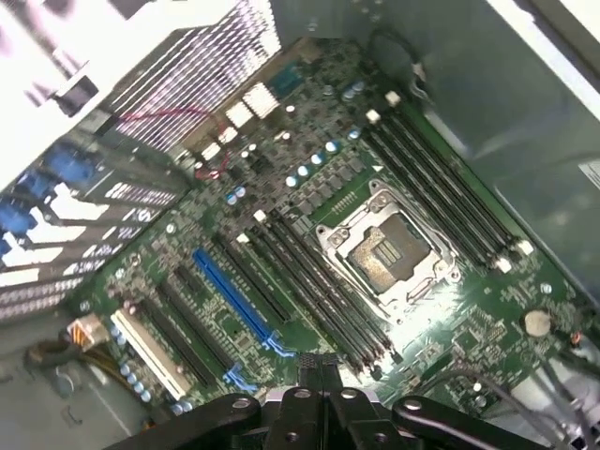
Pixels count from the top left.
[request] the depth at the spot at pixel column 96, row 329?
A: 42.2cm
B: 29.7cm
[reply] B
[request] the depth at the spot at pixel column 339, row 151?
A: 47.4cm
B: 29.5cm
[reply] B
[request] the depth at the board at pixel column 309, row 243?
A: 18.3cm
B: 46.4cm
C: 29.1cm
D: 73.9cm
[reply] C
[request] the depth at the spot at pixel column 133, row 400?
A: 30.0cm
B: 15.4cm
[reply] A
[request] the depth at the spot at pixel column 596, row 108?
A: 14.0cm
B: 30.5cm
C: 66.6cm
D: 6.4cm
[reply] A
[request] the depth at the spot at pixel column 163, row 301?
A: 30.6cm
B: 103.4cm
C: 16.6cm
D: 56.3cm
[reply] A
